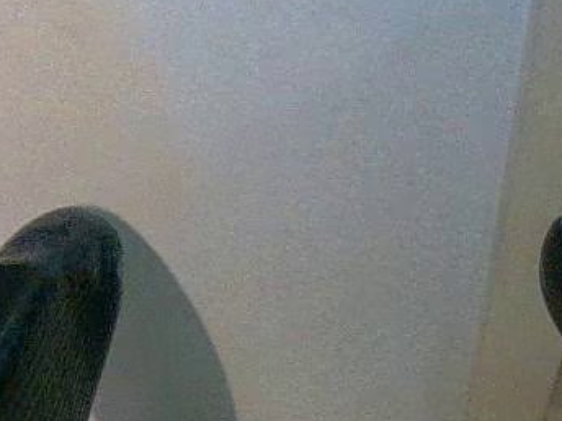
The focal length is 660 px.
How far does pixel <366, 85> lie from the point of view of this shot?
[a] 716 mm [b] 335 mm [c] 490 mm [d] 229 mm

c

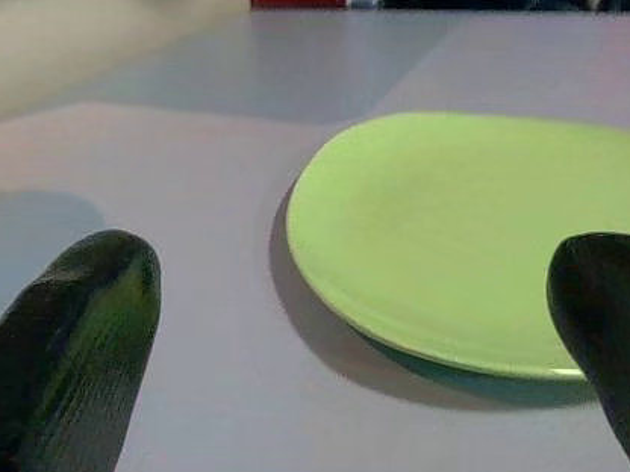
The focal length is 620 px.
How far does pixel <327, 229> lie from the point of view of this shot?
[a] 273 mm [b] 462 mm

a

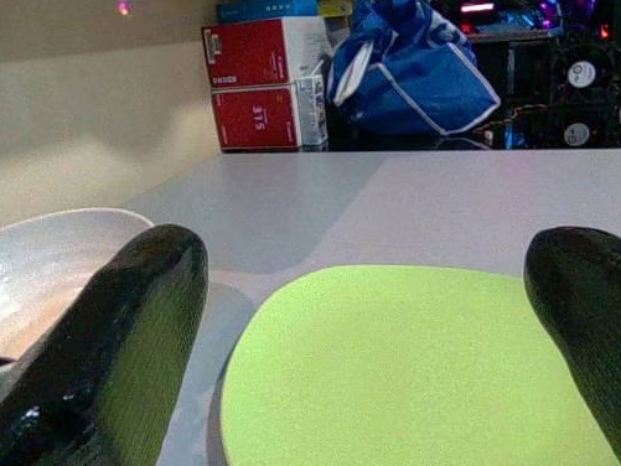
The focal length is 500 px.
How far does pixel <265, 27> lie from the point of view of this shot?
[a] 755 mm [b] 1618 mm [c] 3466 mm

a

